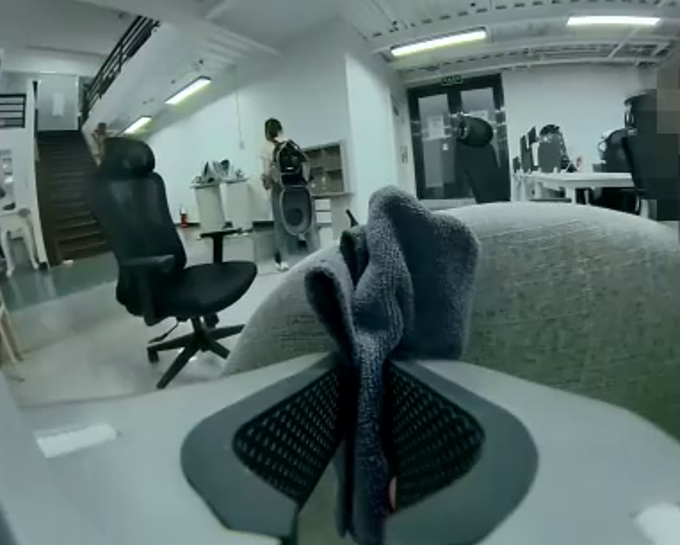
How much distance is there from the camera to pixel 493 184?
1.23 meters

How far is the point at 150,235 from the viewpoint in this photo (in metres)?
1.19

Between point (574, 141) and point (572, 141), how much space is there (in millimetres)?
28

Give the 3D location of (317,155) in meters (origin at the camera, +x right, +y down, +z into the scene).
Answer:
(-0.282, -1.359, 2.967)

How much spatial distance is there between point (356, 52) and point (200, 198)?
3069 millimetres

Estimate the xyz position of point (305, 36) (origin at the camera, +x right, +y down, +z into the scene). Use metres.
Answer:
(-0.508, -2.886, 2.563)

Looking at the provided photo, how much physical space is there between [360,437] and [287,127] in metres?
3.61

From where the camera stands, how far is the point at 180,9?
1.60m

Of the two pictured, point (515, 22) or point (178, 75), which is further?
point (178, 75)

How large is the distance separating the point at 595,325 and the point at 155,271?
3.596ft

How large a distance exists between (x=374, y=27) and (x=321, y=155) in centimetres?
189.1

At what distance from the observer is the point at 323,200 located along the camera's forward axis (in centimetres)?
274.4

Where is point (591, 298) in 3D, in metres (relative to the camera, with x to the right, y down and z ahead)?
(0.107, 0.016, 0.090)

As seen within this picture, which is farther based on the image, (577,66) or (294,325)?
(577,66)

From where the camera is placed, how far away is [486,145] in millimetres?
1269

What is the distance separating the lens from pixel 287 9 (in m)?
2.07

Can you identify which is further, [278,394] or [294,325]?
[294,325]

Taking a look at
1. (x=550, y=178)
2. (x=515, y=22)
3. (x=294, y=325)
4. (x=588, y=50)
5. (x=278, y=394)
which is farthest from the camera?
(x=588, y=50)

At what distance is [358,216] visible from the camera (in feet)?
9.93

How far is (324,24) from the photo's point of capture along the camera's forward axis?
94.53 inches

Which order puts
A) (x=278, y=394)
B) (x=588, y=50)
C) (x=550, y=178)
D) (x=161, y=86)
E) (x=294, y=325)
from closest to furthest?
(x=278, y=394)
(x=294, y=325)
(x=550, y=178)
(x=588, y=50)
(x=161, y=86)

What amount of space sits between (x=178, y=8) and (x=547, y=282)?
326.0 cm

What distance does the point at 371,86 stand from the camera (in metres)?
3.04
